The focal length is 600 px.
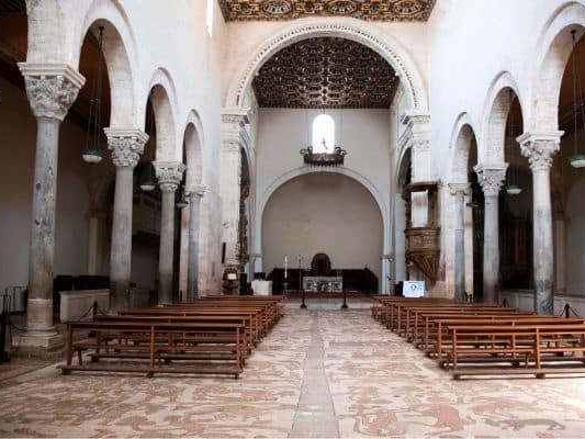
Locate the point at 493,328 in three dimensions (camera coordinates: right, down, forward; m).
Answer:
(2.63, 1.43, 7.87)

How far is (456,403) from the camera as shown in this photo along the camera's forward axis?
20.6ft

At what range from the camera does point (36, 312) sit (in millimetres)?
8925

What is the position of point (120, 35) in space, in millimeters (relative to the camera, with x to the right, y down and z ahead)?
(-3353, -3579, 11824)

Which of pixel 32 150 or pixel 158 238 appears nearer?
pixel 32 150

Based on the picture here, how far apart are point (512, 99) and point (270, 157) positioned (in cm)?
1759

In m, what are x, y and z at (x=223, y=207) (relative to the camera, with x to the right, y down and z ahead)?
(-2.55, -0.43, 22.37)

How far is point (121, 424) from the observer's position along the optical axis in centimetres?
538

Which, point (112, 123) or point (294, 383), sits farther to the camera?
point (112, 123)

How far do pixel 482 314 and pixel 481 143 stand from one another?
680 centimetres

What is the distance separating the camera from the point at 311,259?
1354 inches

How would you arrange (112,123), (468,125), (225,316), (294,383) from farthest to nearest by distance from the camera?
(468,125), (112,123), (225,316), (294,383)

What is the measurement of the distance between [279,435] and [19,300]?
51.3 feet

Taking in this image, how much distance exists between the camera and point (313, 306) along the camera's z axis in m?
22.6

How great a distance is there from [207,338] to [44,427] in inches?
127

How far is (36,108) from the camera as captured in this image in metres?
9.18

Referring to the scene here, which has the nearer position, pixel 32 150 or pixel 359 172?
pixel 32 150

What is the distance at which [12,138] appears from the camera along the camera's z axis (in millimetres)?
17942

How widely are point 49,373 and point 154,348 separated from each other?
138 cm

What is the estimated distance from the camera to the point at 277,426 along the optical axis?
5.36 meters

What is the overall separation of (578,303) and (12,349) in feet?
36.6

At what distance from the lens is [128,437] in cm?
497

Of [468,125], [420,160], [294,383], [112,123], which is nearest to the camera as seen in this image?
[294,383]
